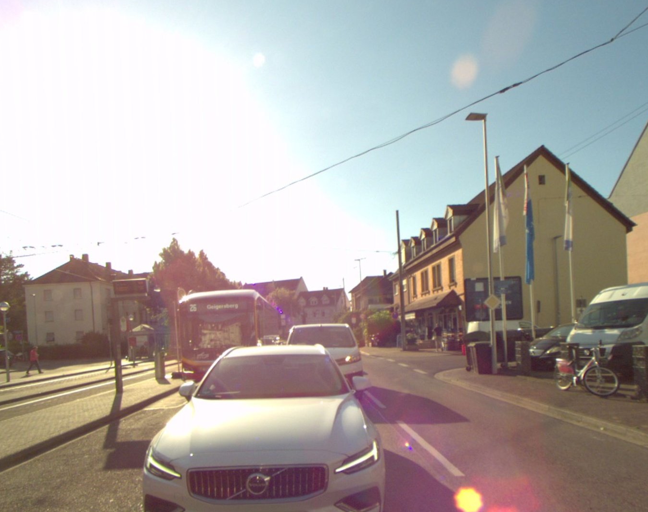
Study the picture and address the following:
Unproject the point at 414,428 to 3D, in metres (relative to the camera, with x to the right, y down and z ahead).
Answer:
(1.56, 2.99, 7.24)

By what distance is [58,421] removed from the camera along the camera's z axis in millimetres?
8485

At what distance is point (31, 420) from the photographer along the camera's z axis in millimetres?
8854

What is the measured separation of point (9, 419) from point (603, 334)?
14824 mm

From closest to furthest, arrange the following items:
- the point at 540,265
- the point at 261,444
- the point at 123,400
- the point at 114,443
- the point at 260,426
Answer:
1. the point at 261,444
2. the point at 260,426
3. the point at 114,443
4. the point at 123,400
5. the point at 540,265

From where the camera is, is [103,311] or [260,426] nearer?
[260,426]

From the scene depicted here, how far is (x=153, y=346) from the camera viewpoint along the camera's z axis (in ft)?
147

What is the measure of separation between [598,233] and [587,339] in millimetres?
22677

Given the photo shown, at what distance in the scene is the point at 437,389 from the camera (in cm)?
1246

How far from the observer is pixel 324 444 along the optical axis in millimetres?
3036

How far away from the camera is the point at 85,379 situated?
20109mm

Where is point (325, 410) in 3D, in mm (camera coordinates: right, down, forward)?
(10, 1458, 3957)

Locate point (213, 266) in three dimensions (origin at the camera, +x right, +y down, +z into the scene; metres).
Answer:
(-17.15, 1.87, 67.59)

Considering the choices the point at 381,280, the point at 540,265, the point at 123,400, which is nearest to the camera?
the point at 123,400

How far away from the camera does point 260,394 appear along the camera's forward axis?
4.93m

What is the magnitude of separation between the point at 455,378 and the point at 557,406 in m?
6.20

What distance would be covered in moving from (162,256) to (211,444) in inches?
2284

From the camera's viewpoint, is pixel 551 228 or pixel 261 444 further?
pixel 551 228

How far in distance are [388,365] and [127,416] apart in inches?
533

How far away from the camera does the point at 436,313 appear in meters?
35.4

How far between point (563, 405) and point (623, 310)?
16.7ft

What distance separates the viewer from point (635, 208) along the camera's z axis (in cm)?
3923

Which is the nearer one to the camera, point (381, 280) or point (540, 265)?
point (540, 265)
